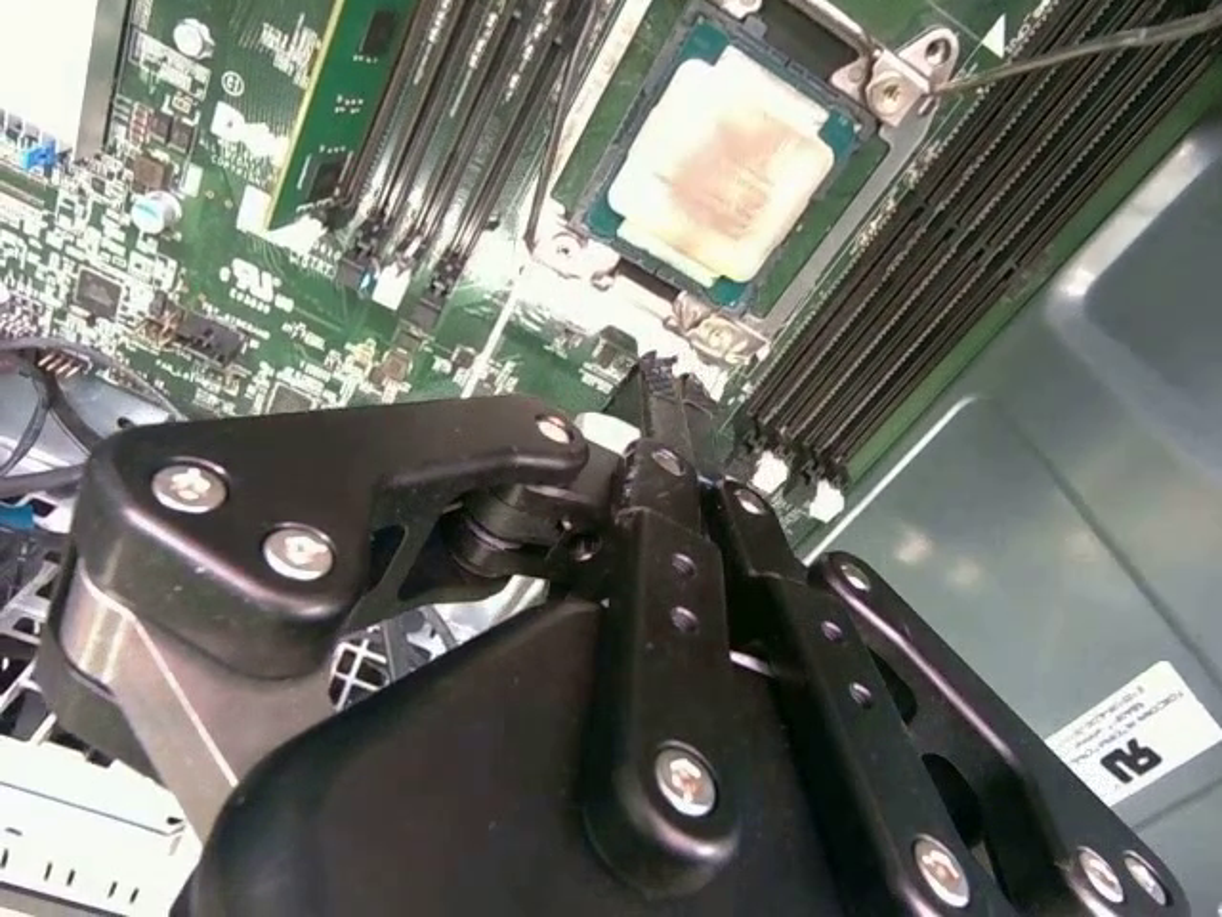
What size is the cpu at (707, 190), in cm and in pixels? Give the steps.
Physical span ≈ 4.9 cm
Edges: (661, 260), (782, 78)
Span in the image = √((782 - 661)² + (260 - 78)²) = 219 px
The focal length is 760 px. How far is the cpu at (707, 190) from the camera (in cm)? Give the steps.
Distance from the camera = focal length × physical span / span in the image = 760 × 4.9 / 219 = 17.0 cm
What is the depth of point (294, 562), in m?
0.068
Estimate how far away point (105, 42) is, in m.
0.170
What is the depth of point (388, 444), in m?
0.091
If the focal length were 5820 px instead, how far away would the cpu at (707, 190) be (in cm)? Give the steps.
Distance from the camera = focal length × physical span / span in the image = 5820 × 4.9 / 219 = 130.2 cm
